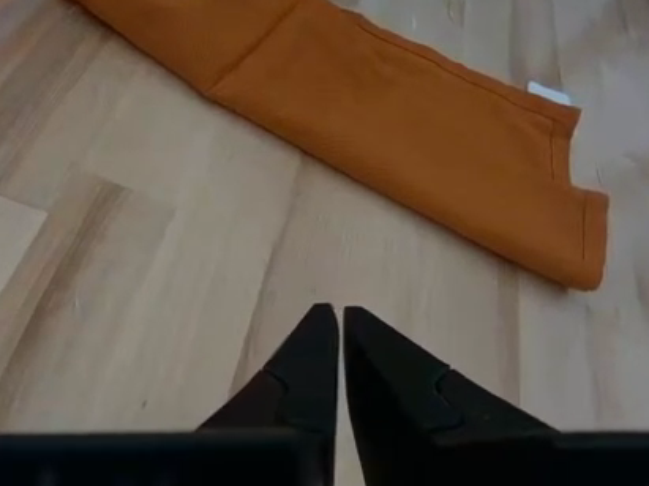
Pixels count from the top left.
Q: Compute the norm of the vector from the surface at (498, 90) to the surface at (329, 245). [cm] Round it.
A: roughly 19 centimetres
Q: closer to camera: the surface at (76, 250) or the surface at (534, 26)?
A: the surface at (76, 250)
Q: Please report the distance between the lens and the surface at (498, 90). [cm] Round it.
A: roughly 36 centimetres
